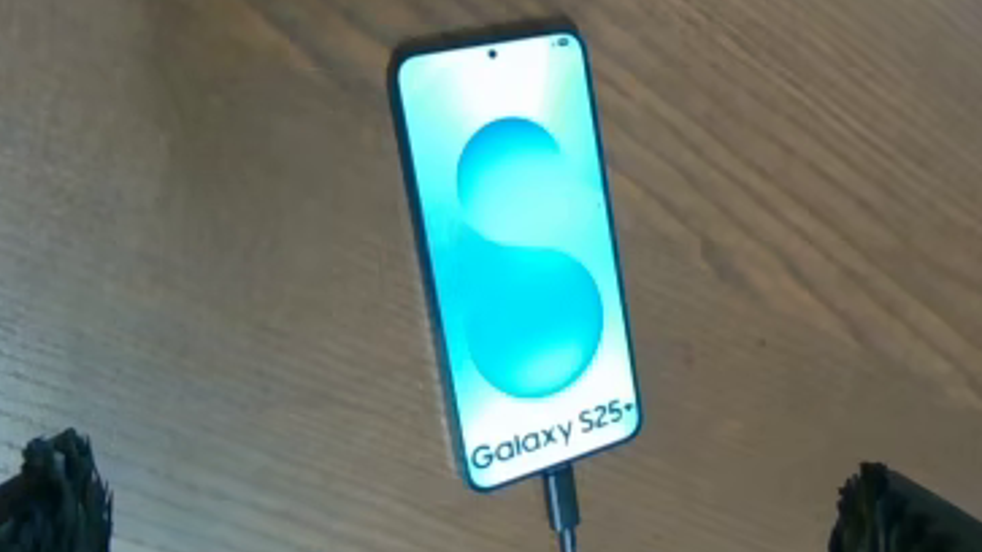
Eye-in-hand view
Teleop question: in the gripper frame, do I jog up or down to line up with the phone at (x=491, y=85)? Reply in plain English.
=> Go down.
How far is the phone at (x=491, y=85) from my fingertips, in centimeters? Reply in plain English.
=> Close to 22.3 centimetres.
